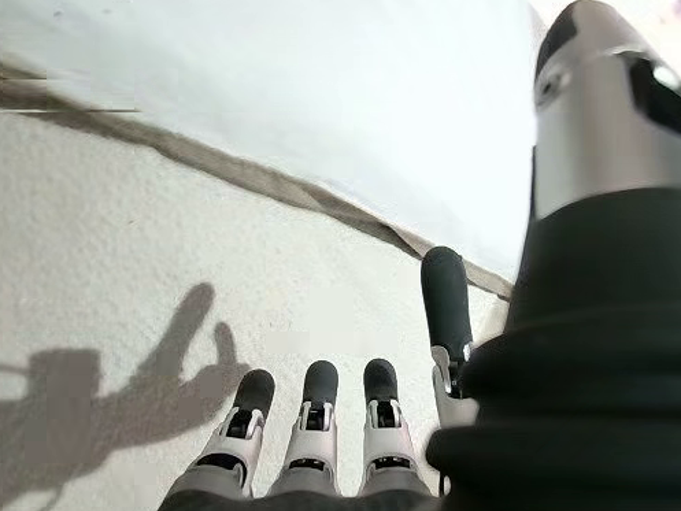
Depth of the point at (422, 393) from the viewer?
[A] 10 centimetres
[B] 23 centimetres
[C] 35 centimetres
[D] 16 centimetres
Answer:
C
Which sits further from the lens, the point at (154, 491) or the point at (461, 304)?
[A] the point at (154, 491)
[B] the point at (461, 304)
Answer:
A
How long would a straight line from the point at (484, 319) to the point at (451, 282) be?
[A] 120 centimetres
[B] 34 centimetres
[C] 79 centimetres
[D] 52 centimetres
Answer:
B
